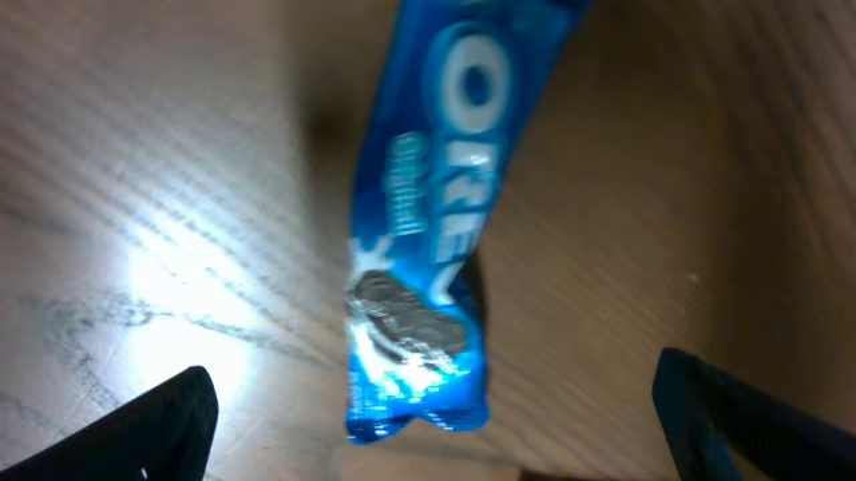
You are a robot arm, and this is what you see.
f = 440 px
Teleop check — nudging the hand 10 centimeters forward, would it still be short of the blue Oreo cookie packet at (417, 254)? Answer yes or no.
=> No.
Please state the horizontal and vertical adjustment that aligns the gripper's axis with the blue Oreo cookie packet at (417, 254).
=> Left by 0.2 centimeters, then up by 0.3 centimeters.
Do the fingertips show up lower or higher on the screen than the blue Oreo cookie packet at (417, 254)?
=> Lower.
